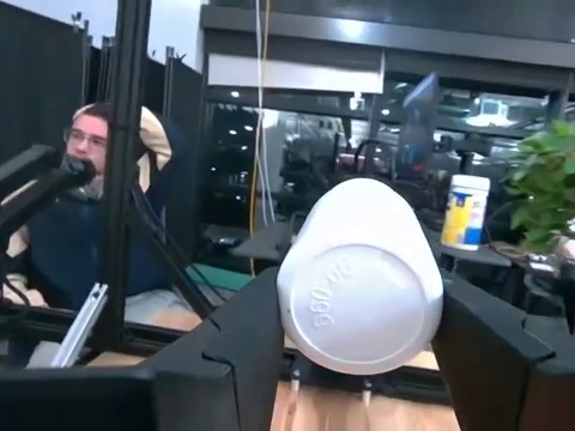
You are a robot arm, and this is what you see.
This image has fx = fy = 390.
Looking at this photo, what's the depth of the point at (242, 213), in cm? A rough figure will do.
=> roughly 362 cm
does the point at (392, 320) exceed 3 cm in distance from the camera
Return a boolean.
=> true
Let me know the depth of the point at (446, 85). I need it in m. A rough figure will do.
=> roughly 3.42 m
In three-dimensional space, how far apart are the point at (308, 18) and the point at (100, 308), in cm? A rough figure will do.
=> roughly 328 cm
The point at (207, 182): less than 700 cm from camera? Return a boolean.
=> true
